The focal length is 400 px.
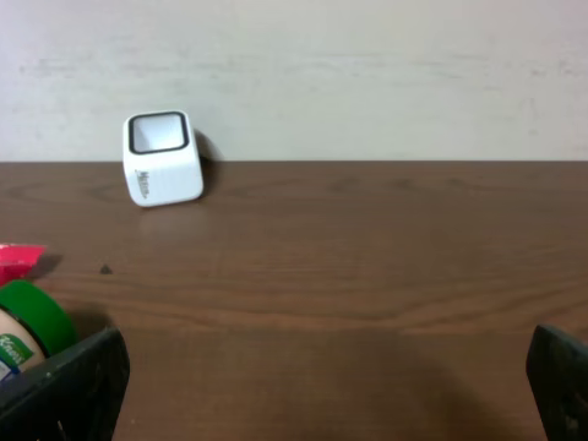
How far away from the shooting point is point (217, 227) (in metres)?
0.464

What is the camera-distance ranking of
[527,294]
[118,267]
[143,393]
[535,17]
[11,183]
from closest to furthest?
[143,393], [527,294], [118,267], [535,17], [11,183]

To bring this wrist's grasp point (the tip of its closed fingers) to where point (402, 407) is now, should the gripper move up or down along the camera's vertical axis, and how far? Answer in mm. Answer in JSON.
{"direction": "down", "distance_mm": 89}

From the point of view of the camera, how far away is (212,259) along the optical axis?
16.19 inches

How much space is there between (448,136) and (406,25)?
0.548 feet

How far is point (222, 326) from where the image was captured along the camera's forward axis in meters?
0.332

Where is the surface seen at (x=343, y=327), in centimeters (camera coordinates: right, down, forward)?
(4.1, 8.7, 32.1)

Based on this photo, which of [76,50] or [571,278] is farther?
[76,50]

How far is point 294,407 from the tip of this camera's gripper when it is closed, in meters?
0.192

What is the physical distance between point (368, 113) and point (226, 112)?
20.5cm

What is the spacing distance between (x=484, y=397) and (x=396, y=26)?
43.8 centimetres

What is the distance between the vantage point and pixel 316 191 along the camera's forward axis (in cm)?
52.2

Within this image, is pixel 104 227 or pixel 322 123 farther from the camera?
pixel 322 123

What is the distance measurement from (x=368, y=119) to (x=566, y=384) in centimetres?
52.1

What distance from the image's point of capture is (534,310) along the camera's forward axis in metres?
0.321

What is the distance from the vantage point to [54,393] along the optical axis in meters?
0.073

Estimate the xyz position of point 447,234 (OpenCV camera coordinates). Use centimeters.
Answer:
(16.8, 1.5, 42.2)

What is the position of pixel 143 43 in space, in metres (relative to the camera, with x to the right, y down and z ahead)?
(-0.200, -0.238, 0.545)

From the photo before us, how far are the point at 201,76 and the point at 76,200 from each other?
0.770 ft

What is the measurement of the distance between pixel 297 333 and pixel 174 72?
1.367ft

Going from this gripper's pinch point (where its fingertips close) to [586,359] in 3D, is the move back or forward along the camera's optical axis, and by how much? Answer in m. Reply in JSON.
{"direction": "back", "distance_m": 0.022}

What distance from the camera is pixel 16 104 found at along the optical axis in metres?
0.612

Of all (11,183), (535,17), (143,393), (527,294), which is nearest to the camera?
(143,393)

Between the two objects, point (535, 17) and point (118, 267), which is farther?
point (535, 17)

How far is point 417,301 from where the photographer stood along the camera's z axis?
0.340 meters

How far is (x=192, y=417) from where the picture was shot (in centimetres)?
26.5

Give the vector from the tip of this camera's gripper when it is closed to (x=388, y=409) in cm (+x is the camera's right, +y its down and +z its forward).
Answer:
(5.6, 9.0, 16.3)
